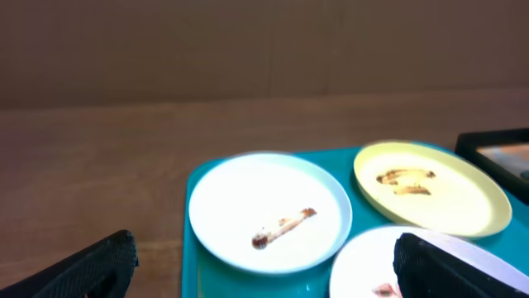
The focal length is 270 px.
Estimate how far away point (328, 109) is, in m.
0.582
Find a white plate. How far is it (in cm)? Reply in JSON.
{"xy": [261, 186], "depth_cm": 35.8}
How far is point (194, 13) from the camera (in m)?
0.502
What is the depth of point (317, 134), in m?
0.491
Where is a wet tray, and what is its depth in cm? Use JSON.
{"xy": [212, 281], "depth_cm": 25.0}
